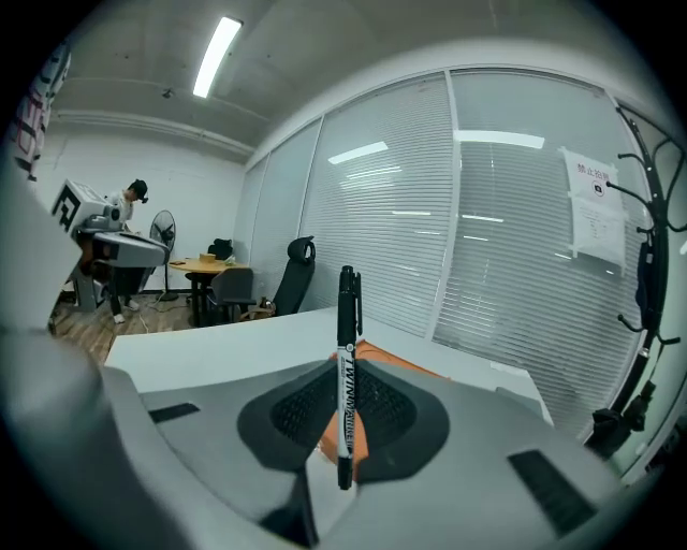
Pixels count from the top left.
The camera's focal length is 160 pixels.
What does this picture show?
A fisheye view of an office-like room with a black and white marker at a gripper in the foreground, a white table, glass partitions with blinds, and a person standing by equipment in the background.
the depth at the slim marker near (346,323), in inches? Round it.
4 inches.
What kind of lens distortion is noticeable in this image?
Fisheye distortion with dark corners
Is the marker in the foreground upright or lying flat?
Upright
